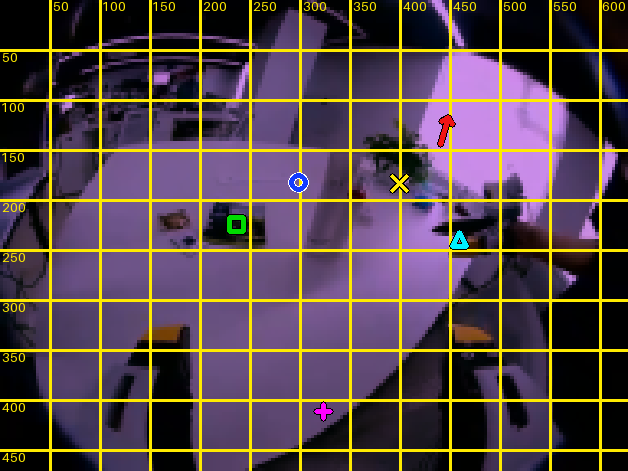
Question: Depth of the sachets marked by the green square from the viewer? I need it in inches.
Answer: 15.0

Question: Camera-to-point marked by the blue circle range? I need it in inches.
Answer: 26.8

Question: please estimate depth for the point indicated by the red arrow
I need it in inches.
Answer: 72.5

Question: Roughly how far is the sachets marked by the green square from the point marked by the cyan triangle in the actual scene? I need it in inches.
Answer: 33.4

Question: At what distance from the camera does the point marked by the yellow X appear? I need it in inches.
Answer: 41.7

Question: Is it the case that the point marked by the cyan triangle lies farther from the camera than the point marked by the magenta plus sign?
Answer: Yes.

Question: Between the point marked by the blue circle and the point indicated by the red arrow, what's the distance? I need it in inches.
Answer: 93.5

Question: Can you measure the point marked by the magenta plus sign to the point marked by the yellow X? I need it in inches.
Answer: 43.7

